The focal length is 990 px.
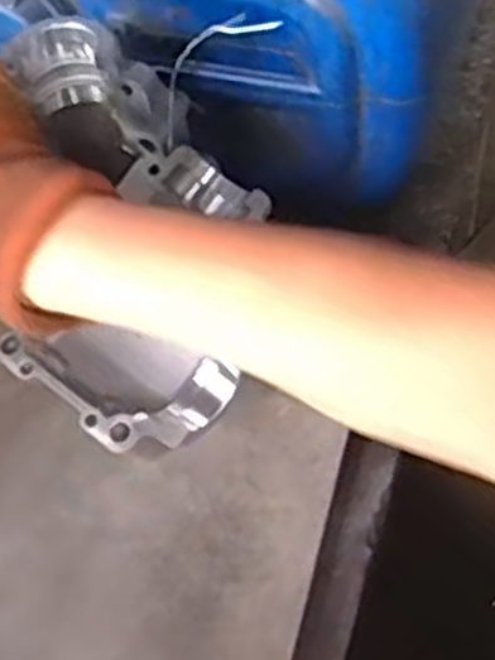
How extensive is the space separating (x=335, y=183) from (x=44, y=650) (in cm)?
30.1

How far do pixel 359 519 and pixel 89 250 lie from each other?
221mm

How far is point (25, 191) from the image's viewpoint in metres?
0.39

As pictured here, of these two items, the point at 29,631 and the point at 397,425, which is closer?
the point at 397,425

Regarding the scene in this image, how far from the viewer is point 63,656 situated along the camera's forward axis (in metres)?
0.48

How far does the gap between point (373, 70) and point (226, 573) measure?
268mm

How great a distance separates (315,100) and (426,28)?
0.07 m

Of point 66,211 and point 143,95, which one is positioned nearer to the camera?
point 66,211

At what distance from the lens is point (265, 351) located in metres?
0.37

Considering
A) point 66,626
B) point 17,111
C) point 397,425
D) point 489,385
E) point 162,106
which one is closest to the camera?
point 489,385

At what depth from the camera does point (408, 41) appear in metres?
0.49

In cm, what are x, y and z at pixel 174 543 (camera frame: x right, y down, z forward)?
(-3.6, 10.5, 50.7)

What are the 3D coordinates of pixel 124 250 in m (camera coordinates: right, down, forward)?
(-0.046, -0.030, 0.373)

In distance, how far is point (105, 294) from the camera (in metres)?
0.37

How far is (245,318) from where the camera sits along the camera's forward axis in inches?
14.34

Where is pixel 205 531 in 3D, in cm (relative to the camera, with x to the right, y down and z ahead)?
(-2.1, 10.1, 51.0)

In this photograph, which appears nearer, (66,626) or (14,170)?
(14,170)

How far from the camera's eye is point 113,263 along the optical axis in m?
0.37

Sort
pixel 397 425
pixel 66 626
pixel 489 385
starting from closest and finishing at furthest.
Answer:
pixel 489 385
pixel 397 425
pixel 66 626

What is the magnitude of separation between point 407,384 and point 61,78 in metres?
0.30

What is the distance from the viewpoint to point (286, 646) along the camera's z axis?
470mm

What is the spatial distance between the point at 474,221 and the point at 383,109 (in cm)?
72.1

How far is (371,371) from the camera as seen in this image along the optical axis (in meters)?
0.35
